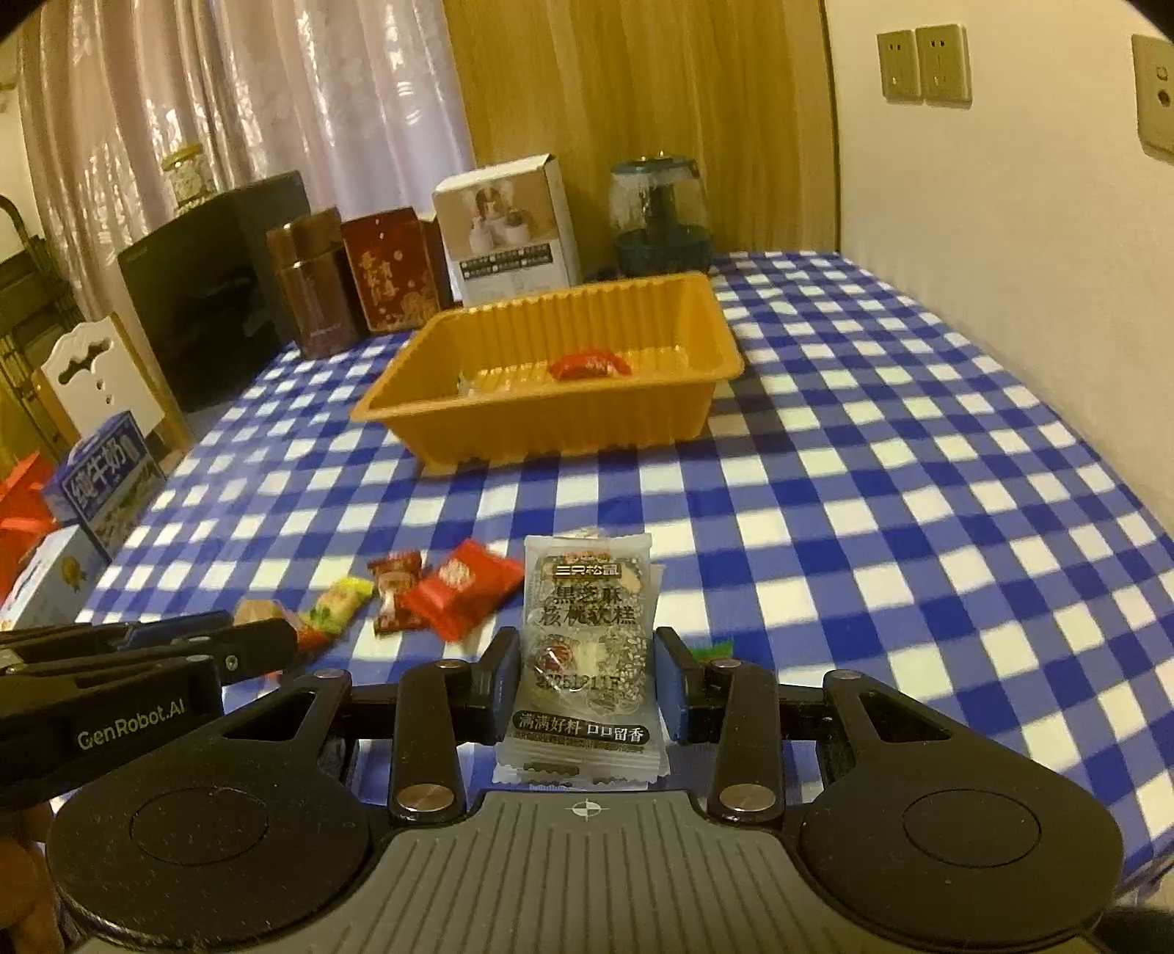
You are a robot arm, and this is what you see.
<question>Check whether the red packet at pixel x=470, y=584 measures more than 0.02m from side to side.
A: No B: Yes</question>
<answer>B</answer>
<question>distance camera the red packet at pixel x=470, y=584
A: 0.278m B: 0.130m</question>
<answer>A</answer>
